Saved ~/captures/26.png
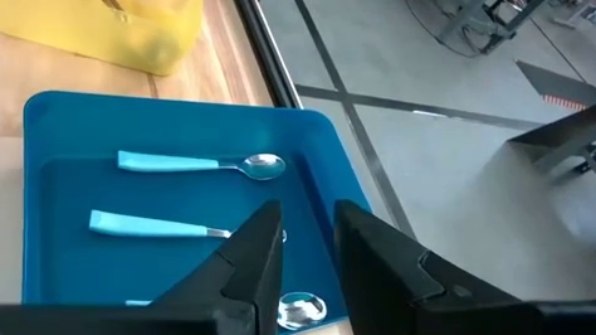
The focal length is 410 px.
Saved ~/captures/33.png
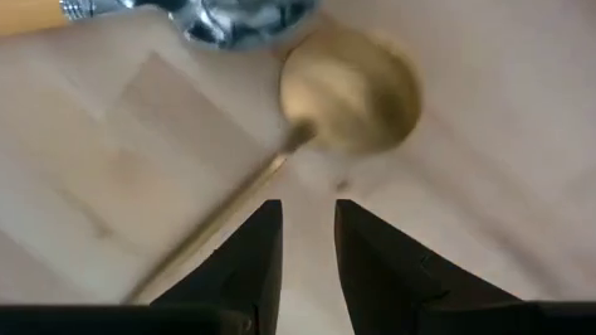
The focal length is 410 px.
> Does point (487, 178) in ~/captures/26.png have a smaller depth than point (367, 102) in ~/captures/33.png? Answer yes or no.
no
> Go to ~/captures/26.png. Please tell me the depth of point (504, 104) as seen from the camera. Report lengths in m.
2.98 m
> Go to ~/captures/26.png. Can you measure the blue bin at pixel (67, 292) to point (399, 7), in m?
3.24 m
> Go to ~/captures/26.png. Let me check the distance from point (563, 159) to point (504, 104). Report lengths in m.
0.58 m
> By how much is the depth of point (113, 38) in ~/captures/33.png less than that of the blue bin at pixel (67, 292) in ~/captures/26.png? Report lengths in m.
0.11 m
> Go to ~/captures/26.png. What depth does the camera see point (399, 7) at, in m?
3.09 m
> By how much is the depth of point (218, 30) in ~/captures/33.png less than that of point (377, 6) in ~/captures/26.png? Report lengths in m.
2.78 m
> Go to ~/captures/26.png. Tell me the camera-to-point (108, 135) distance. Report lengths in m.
0.31 m
